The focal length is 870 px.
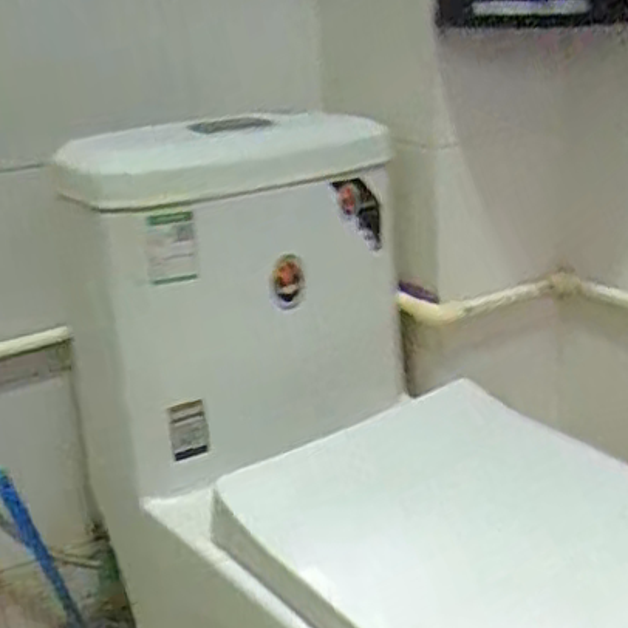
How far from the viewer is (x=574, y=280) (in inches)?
41.13

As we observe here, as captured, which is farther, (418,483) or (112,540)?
(112,540)

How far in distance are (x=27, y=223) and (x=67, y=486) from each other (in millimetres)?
369

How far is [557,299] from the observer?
3.408 ft

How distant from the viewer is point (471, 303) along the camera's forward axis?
1025 millimetres

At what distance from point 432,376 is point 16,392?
50.5 centimetres

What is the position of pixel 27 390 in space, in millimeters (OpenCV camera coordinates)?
(-345, 92, 1067)

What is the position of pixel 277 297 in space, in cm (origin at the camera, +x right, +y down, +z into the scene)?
(-3.8, -1.7, 91.4)

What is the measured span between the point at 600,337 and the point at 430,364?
0.680 feet

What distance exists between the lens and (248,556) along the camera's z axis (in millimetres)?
781

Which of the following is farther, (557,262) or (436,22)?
(557,262)

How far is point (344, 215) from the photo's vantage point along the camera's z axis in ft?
3.00

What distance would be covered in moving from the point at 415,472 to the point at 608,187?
0.40 m

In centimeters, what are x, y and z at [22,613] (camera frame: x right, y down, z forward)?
(-37.5, 38.6, 114.3)

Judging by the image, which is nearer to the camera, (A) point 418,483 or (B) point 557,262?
(A) point 418,483

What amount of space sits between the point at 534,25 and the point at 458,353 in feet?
1.32

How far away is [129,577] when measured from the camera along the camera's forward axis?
3.706 feet

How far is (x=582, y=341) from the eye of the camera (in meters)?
1.03

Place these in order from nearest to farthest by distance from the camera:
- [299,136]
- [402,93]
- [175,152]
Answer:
[175,152] < [299,136] < [402,93]

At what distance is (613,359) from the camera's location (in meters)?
1.03

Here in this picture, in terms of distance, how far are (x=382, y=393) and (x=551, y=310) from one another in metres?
0.23

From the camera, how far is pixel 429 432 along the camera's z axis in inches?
36.42

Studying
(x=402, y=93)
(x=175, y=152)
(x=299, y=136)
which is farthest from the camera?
(x=402, y=93)
